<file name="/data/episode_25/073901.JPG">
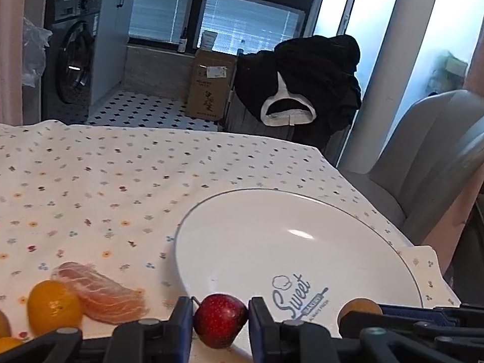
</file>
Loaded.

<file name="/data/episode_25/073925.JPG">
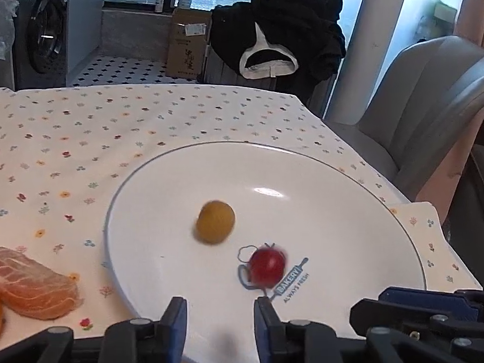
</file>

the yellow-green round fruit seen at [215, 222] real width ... 25 mm.
